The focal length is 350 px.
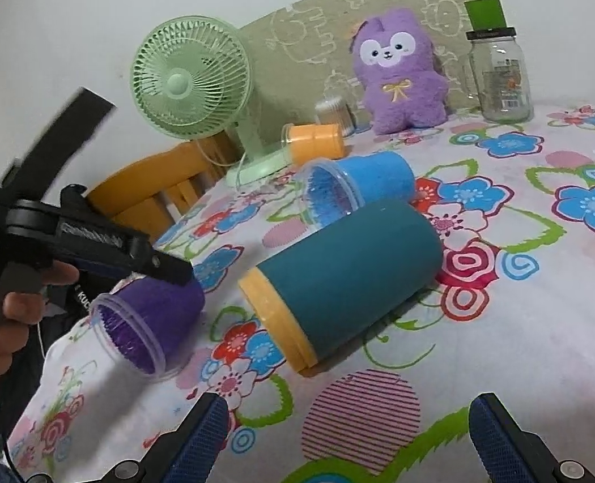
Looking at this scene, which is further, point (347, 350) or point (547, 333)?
point (347, 350)

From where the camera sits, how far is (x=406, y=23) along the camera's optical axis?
1.546 feet

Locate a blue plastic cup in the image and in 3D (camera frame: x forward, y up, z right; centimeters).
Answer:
(357, 189), at (23.7, 3.6, 4.0)

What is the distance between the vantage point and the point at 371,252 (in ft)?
0.576

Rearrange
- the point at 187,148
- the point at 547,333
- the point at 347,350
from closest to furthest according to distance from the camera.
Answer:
the point at 547,333
the point at 347,350
the point at 187,148

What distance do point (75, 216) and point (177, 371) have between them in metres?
0.139

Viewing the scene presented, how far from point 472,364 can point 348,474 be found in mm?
78

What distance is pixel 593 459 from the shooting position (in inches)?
2.98

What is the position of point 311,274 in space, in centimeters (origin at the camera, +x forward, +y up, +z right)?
(17.0, -1.6, 0.7)

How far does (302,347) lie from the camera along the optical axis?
162mm

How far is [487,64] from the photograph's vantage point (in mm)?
378

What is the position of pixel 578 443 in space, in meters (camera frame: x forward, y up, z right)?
(0.085, -0.074, 0.108)

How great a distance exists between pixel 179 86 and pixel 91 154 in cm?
66.1

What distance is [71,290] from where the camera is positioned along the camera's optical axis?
869 mm

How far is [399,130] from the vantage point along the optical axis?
1.715 feet

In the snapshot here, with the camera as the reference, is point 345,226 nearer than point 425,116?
Yes

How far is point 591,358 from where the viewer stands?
0.111 m

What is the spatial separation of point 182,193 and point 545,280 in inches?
33.18
